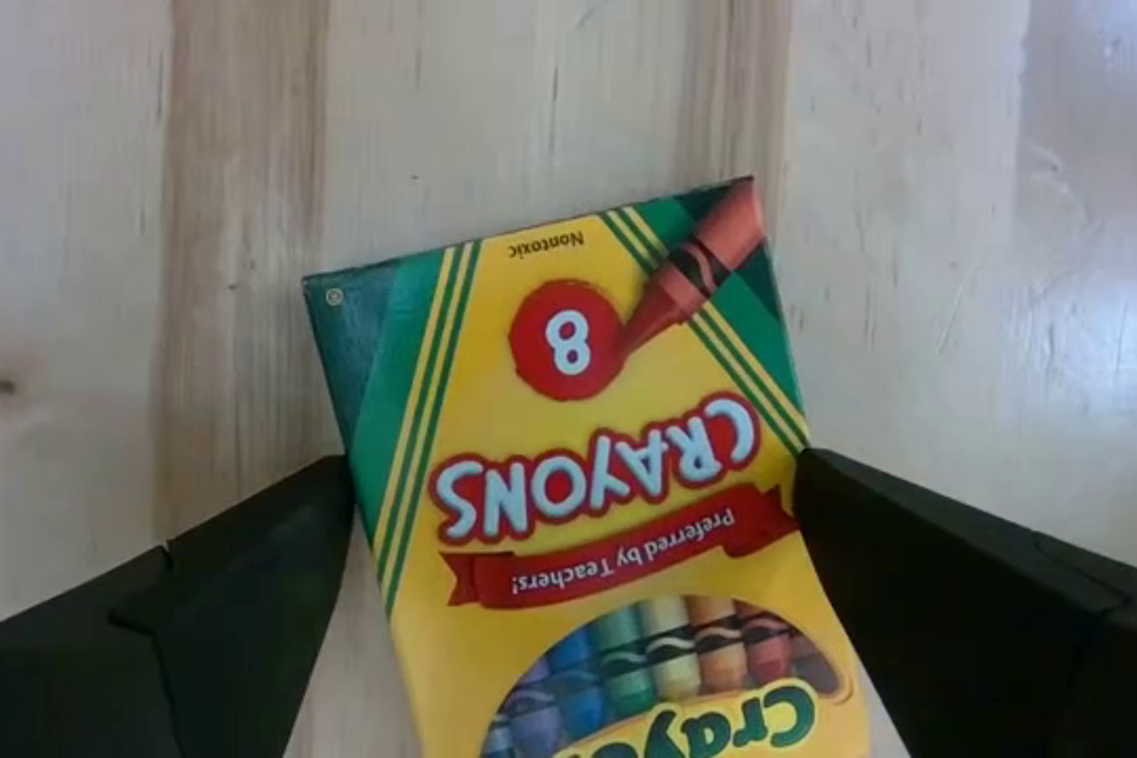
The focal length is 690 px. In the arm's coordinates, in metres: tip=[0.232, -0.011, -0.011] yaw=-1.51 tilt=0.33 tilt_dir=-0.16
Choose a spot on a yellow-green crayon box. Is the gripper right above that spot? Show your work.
Yellow-green crayon box: pixel (615, 622)
Where the gripper would land: (591, 491)
Gap right in the picture: about 0.001 m
Gap up in the picture: about -0.016 m
Picture right, in the arm's axes = (cos(yaw), sin(yaw)) = (cos(-1.51), sin(-1.51)) = (0.061, -0.998)
Picture up, in the arm's axes = (-sin(yaw), cos(yaw)) = (0.998, 0.061)
Move = gap right * picture right + gap up * picture up = 0.001 * (0.061, -0.998) + (-0.016) * (0.998, 0.061) = (-0.016, -0.002) m
Goal = tip + move = (0.232, -0.011) + (-0.016, -0.002) = (0.216, -0.013) m
Length of the move = sqrt((-0.016)^2 + (-0.002)^2) = 0.016 m
Lined up (within 0.02 m)? 0.016 < 0.02, so yes
